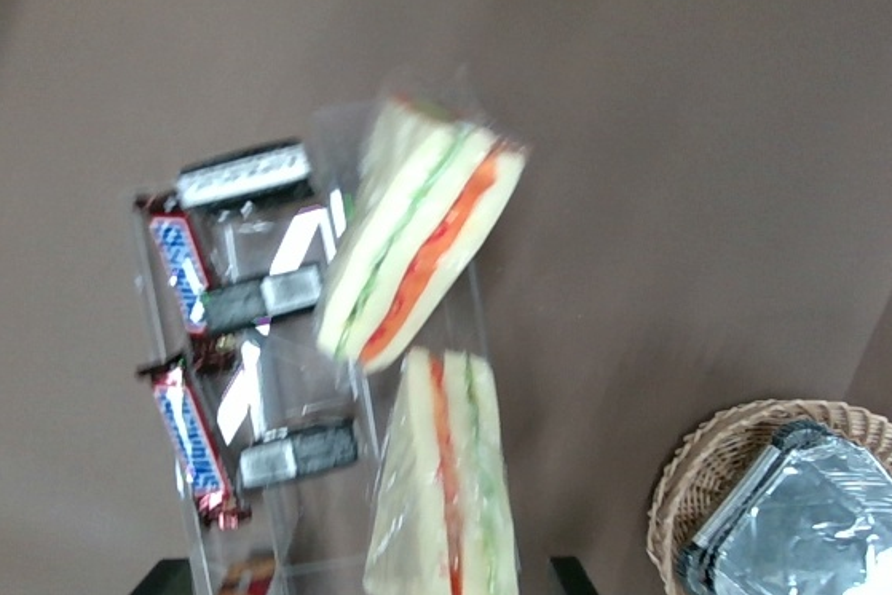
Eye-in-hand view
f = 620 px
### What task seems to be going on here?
Sorting or packing packaged snacks

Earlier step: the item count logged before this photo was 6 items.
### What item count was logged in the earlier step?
6 items

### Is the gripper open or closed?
The gripper is open, with its two dark fingertips apart at the bottom edge.

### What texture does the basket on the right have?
A woven wicker texture

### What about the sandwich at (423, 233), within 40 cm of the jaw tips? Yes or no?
yes

